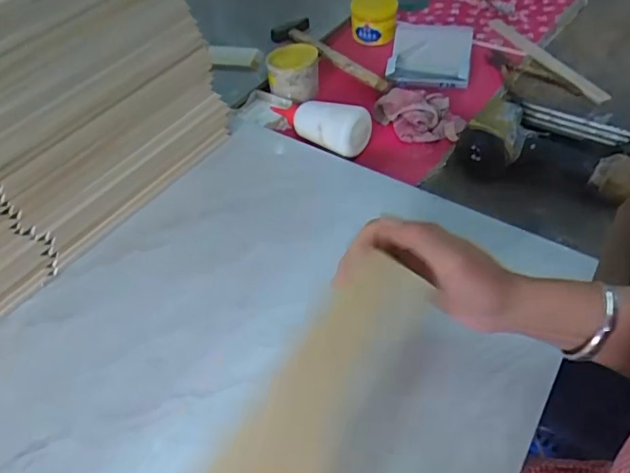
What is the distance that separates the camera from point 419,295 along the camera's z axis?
13.52 inches

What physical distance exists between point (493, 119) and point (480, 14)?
1.269 ft

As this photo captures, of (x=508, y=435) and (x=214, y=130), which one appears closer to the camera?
(x=508, y=435)

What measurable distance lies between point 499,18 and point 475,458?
0.76 meters

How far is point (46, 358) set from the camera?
448mm

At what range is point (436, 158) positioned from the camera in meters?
0.64

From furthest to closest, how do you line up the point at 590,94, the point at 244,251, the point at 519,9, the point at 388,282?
the point at 519,9 > the point at 590,94 > the point at 244,251 > the point at 388,282

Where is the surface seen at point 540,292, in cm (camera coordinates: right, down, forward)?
(15.9, 4.0, 34.0)

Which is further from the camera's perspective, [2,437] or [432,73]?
[432,73]

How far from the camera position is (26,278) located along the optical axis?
1.618 feet

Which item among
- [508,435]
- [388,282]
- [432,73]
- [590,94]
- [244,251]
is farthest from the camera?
[432,73]

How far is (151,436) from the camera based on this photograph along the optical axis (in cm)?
39.5

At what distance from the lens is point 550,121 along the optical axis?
61.4cm

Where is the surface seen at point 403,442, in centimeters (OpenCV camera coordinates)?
(6.8, 15.7, 36.7)

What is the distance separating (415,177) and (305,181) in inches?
5.82

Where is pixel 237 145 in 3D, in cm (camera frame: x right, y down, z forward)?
(-10.4, -12.2, 64.2)

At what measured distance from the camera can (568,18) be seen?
81.4 centimetres

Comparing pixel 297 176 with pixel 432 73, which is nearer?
pixel 297 176

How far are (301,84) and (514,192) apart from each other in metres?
0.35

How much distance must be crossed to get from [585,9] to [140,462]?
36.89 inches

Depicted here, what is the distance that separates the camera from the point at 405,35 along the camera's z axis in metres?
0.80

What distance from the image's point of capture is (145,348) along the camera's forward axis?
448mm

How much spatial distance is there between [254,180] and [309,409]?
31.8 cm
